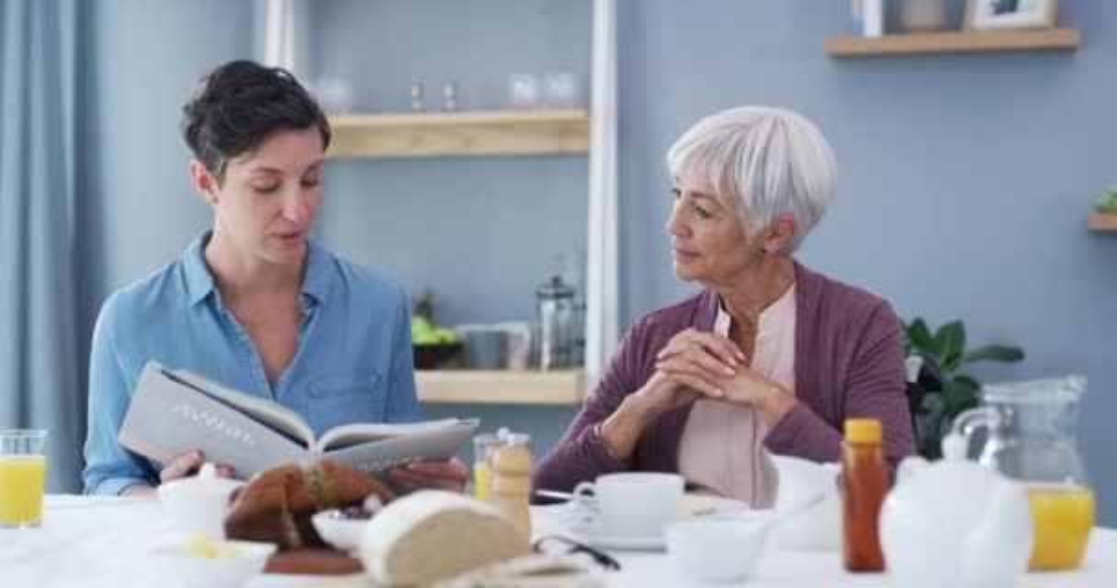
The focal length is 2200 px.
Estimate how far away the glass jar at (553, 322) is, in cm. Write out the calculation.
Edges: (555, 274), (555, 368)
Actual span ~ 17.5 cm
Span in pixels = 368 - 274 = 94 px
Distance = focal length * actual span / span in pixels = 2200 * 17.5 / 94 = 409.6 cm
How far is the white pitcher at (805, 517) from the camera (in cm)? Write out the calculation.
Edges: (806, 459), (806, 550)
Actual span ~ 8.5 cm
Span in pixels = 550 - 459 = 91 px
Distance = focal length * actual span / span in pixels = 2200 * 8.5 / 91 = 205.5 cm
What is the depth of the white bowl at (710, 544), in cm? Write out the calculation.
Edges: (665, 545), (766, 538)
Actual span ~ 8.8 cm
Span in pixels = sqrt((766 - 665)**2 + (545 - 538)**2) = 101 px
Distance = focal length * actual span / span in pixels = 2200 * 8.8 / 101 = 191.7 cm
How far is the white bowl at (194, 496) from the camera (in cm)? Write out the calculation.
Edges: (159, 486), (241, 485)
Actual span ~ 7.6 cm
Span in pixels = sqrt((241 - 159)**2 + (486 - 485)**2) = 82 px
Distance = focal length * actual span / span in pixels = 2200 * 7.6 / 82 = 203.9 cm
